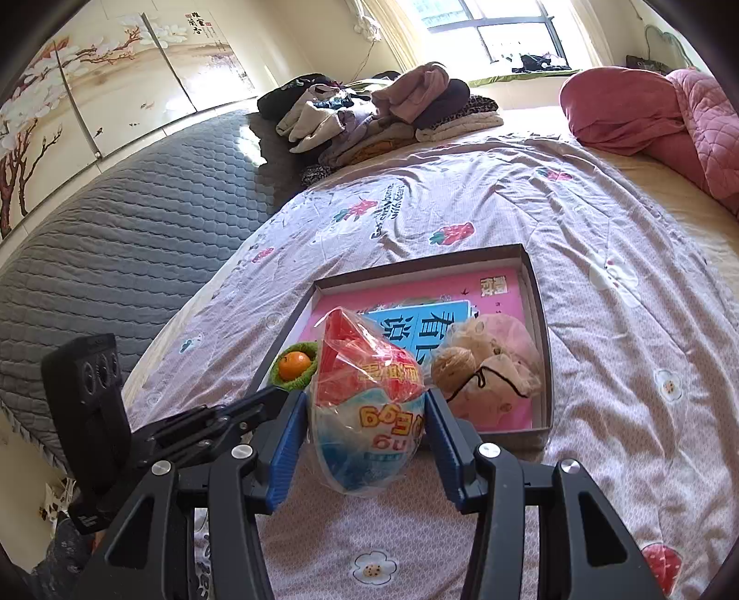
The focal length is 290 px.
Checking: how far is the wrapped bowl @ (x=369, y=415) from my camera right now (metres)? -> 0.092 metres
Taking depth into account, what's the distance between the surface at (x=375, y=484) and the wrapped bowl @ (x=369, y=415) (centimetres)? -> 3.2 centimetres
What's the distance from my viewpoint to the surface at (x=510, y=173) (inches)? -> 19.1 inches
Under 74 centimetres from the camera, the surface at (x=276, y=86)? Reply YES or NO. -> NO
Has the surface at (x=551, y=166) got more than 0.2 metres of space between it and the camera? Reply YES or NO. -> YES
